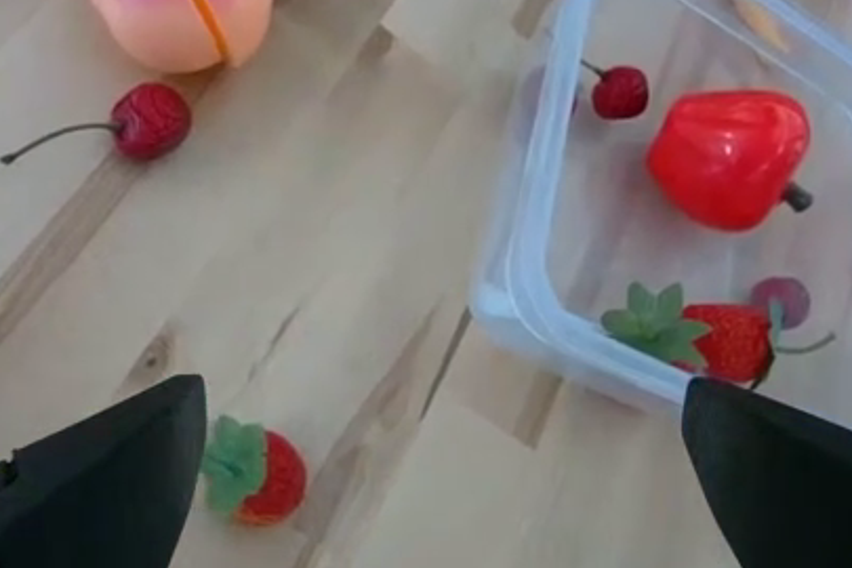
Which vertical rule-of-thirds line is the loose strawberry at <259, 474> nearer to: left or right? left
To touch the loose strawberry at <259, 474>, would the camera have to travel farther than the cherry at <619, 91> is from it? no
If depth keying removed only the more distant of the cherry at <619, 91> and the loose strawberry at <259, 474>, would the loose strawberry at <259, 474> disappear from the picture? no
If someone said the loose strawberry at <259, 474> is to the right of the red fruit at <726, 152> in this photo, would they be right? no
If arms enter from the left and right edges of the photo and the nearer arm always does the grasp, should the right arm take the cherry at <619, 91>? yes
